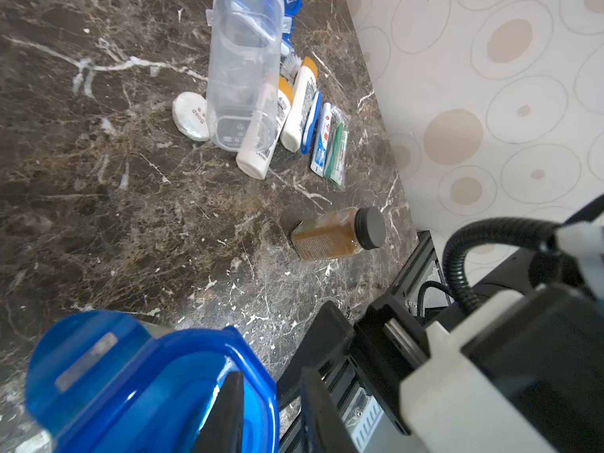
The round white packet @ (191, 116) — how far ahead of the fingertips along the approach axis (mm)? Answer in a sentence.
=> The axial distance from the jaws to the round white packet @ (191, 116) is 222 mm.
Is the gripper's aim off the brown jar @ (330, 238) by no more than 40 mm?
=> No.
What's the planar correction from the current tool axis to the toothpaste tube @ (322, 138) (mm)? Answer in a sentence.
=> To center the toothpaste tube @ (322, 138) on the tool axis, the gripper moves 76 mm to the right and 32 mm up.
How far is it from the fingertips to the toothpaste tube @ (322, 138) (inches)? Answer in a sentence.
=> The Euclidean distance from the gripper fingertips to the toothpaste tube @ (322, 138) is 14.2 in.
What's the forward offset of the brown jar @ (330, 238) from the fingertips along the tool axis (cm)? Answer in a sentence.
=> Along where the gripper points, the separation between its tips and the brown jar @ (330, 238) is 20.3 cm.
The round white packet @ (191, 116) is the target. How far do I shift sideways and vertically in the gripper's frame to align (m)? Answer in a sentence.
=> In gripper coordinates, pointing the fingers straight at the round white packet @ (191, 116) calls for a shift of 0.079 m to the left and 0.069 m up.
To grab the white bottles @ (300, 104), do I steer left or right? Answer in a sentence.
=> To grasp the white bottles @ (300, 104), the jaws have to slide right.
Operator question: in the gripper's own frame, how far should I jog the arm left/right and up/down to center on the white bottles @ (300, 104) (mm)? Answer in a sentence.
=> To center the white bottles @ (300, 104) on the tool axis, the gripper moves 38 mm to the right and 76 mm up.
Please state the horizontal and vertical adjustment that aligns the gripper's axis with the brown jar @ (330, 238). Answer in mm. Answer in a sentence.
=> To center the brown jar @ (330, 238) on the tool axis, the gripper moves 68 mm to the right and 49 mm down.
